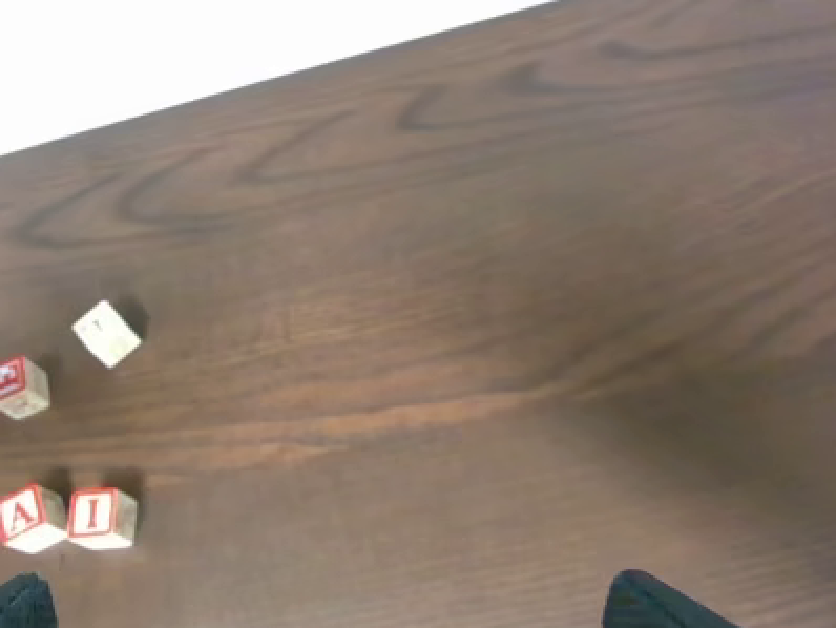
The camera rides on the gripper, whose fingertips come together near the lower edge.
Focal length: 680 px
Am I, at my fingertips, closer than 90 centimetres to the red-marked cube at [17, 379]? Yes
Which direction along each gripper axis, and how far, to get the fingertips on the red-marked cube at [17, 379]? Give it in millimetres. Left by 214 millimetres, then down by 128 millimetres, then forward by 356 millimetres
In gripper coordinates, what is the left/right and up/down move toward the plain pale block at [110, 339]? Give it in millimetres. Left by 149 millimetres, then down by 103 millimetres
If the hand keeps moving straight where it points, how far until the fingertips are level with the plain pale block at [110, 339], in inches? ~15 inches
